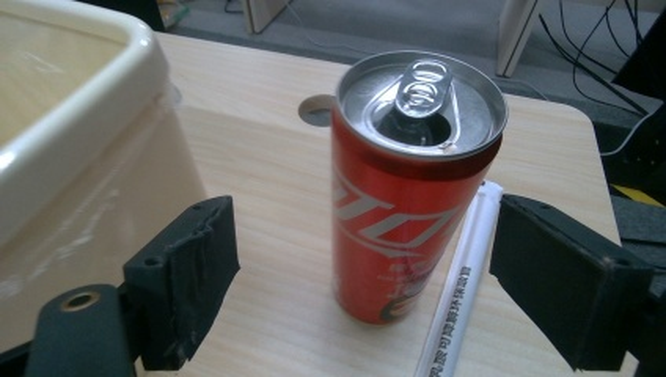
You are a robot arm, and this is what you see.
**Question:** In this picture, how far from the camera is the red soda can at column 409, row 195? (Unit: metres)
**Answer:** Close to 0.108 metres.

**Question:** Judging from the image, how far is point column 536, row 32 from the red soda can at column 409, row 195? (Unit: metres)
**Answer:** 2.052 metres

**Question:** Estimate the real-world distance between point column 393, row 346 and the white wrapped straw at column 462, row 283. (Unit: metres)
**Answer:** My estimate is 0.059 metres.

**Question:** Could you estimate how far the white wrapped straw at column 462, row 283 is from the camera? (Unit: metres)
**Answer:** Roughly 0.216 metres.

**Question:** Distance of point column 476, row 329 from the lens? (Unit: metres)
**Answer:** The camera is 0.207 metres from point column 476, row 329.

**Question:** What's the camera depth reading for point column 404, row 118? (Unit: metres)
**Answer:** Its depth is about 0.105 metres.

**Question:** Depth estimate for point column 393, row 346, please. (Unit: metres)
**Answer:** Looks like 0.201 metres.

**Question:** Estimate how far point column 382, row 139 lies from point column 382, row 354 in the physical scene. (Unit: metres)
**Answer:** That's roughly 0.148 metres.

